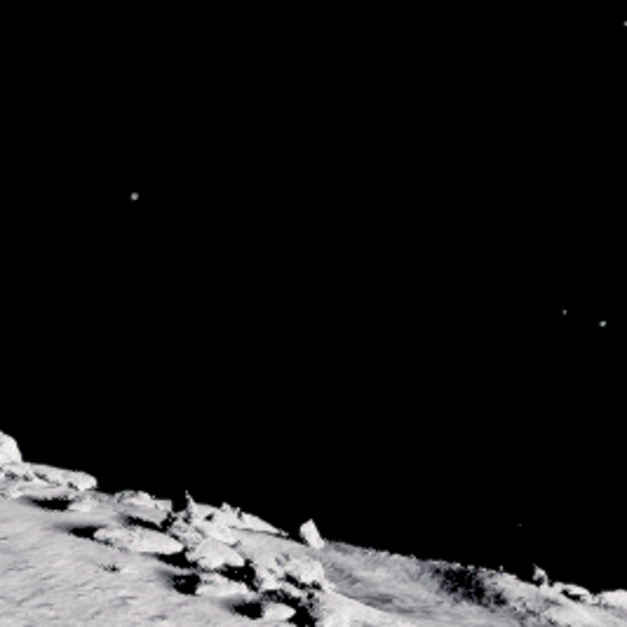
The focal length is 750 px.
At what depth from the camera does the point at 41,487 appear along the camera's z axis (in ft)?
74.3

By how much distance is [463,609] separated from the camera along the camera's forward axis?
2683 inches

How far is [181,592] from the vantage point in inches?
679

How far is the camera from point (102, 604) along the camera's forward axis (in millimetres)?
15316

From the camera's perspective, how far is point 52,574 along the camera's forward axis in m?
16.2
